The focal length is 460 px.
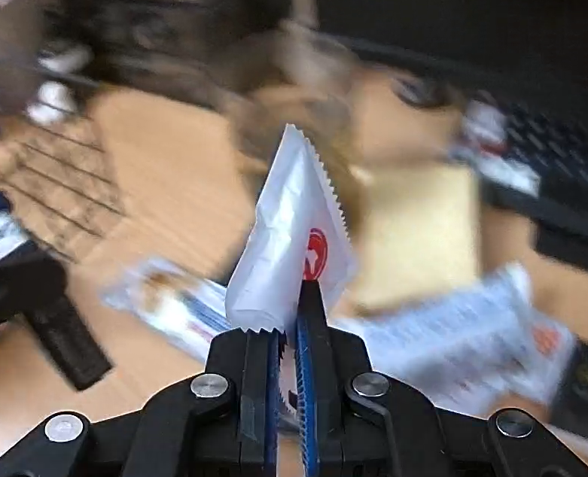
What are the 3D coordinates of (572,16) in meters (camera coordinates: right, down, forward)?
(0.156, -0.115, 0.200)

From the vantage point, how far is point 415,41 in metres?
0.272

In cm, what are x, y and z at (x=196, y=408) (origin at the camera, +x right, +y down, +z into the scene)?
(-1.7, 3.0, 7.7)

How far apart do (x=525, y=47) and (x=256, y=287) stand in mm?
225

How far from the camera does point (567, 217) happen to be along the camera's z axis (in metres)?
0.302

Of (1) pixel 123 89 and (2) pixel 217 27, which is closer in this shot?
(2) pixel 217 27

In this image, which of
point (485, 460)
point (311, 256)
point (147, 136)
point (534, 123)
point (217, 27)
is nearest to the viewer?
point (485, 460)

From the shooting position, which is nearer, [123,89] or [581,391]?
[581,391]

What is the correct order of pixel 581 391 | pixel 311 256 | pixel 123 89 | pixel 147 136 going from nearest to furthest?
pixel 311 256 → pixel 581 391 → pixel 147 136 → pixel 123 89

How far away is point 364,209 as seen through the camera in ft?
1.030

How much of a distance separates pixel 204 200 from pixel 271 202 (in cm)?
26.2

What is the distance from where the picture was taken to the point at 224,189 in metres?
0.376

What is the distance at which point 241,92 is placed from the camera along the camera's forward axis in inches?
10.99

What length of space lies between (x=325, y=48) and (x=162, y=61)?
234 millimetres

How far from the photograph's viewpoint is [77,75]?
1.549 feet

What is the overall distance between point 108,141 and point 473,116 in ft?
1.152

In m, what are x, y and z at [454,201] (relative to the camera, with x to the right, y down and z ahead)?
(0.109, -0.023, 0.304)

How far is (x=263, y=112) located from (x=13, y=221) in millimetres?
144

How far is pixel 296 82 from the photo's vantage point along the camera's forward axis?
0.288 meters

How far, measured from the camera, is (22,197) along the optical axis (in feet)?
1.288

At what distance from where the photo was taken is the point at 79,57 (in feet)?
1.511

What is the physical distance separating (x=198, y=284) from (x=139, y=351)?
6.0 cm

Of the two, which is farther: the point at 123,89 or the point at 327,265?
the point at 123,89
